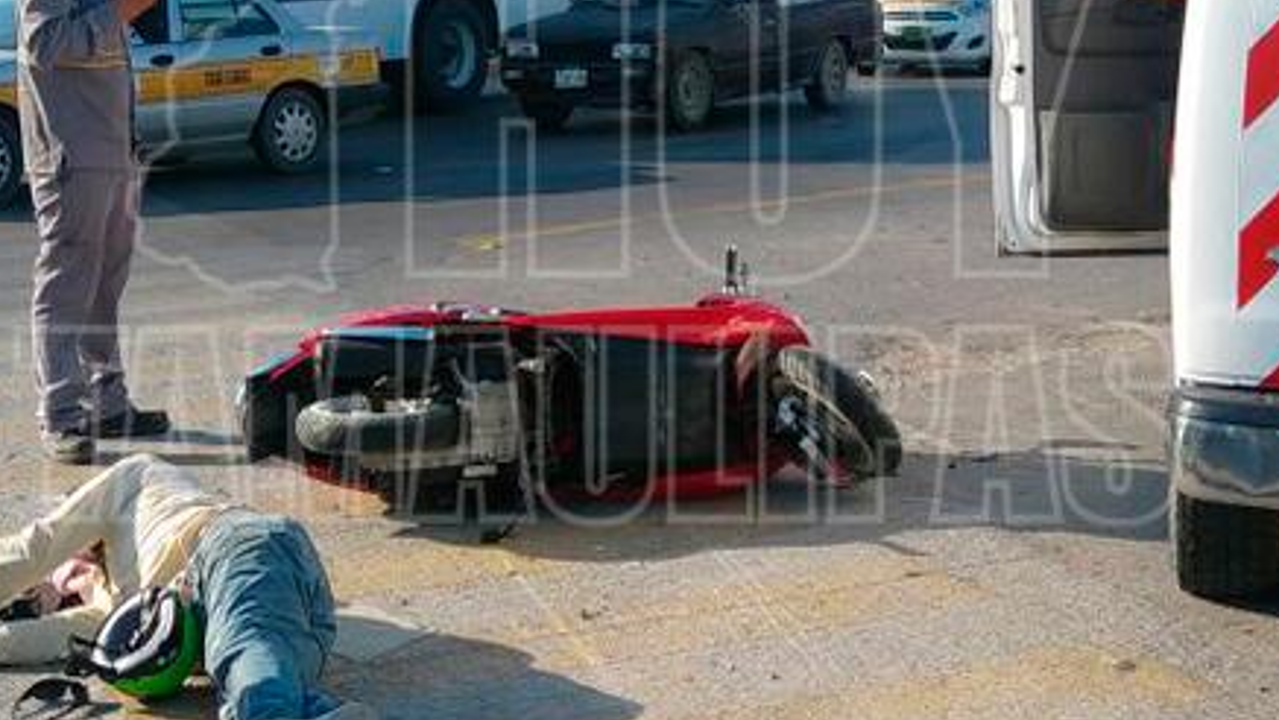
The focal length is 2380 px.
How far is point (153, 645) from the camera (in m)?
5.363
